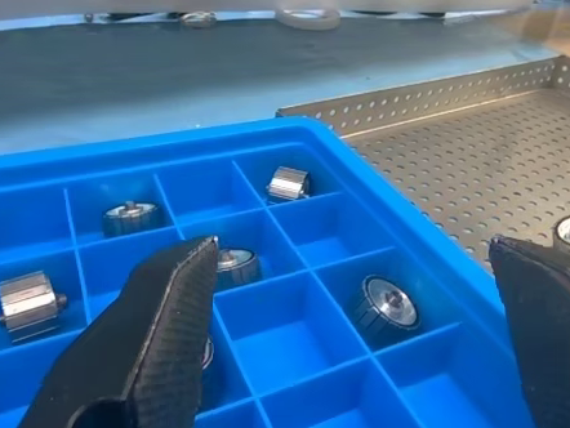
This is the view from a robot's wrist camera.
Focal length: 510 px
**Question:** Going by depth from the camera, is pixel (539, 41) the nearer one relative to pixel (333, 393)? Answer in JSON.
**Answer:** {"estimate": false}

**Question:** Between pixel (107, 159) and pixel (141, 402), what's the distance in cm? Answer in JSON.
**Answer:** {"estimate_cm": 25.6}

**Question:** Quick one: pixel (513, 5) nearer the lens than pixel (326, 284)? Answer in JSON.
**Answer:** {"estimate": false}

